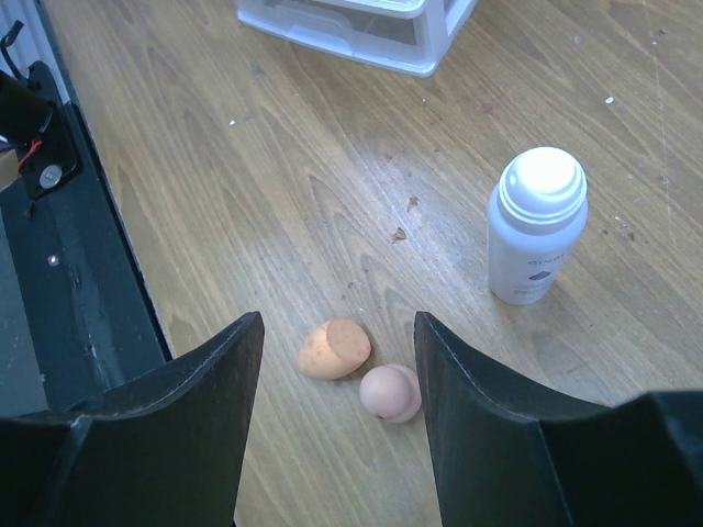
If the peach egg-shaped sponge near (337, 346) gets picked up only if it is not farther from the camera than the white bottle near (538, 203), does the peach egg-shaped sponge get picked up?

no

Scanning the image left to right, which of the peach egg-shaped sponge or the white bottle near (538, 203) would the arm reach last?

the white bottle

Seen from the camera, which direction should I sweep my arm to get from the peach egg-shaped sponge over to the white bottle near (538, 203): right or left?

right

